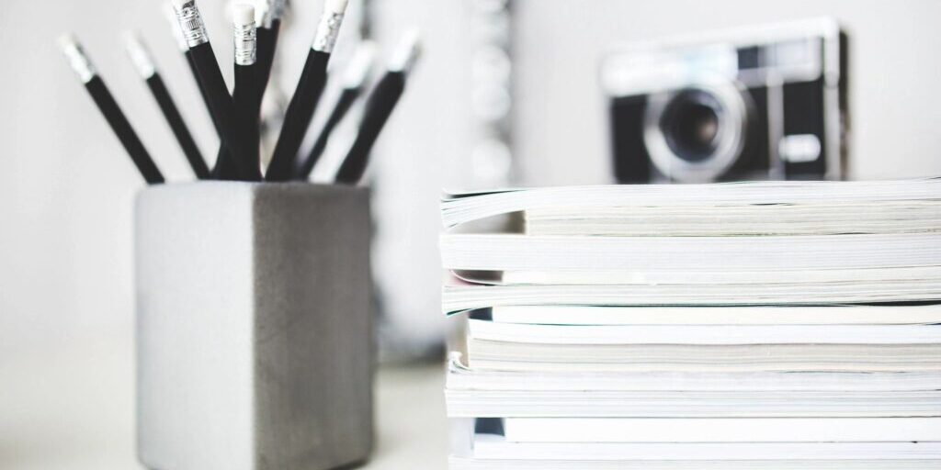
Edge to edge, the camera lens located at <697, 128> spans 6.4 cm.
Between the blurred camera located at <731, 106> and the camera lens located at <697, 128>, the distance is 3.3 cm.
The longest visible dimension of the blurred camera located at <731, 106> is 12.2 cm.
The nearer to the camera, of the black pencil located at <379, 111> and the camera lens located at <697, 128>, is the black pencil.
